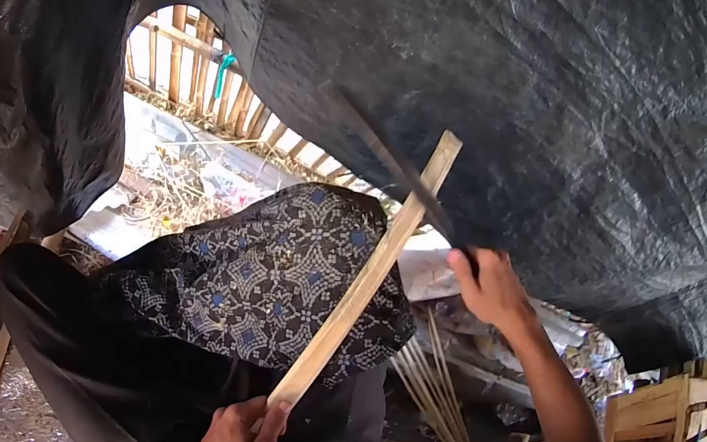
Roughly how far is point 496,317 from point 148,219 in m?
1.02

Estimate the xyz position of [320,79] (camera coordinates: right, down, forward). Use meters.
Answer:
(-0.054, -0.246, 0.621)

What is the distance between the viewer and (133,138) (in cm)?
109.3

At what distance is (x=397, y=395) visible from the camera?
1.19 meters

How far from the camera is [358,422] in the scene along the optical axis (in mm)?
397

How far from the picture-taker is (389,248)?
392 mm

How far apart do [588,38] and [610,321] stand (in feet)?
3.42

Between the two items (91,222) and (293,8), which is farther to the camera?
(91,222)

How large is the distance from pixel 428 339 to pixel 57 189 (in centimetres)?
114.0

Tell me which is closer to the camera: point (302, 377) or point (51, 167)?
point (302, 377)

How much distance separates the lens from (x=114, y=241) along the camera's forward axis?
914mm

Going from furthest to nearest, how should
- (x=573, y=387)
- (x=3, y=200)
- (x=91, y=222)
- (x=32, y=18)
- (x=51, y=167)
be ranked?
(x=91, y=222) → (x=3, y=200) → (x=51, y=167) → (x=573, y=387) → (x=32, y=18)

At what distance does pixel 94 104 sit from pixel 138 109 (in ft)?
2.32

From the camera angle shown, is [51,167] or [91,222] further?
[91,222]

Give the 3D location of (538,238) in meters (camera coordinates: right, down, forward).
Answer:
(0.415, 0.048, 0.772)

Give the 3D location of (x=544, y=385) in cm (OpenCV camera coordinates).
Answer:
(21.9, 18.9, 35.8)

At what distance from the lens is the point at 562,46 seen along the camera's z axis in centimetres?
42.9

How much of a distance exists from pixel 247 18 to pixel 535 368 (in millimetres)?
672

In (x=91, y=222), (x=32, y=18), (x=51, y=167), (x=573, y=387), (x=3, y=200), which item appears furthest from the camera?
(x=91, y=222)

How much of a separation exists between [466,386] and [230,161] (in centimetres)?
118.4

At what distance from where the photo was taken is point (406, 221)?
404 mm

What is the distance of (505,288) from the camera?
0.40 meters

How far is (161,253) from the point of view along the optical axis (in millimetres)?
519
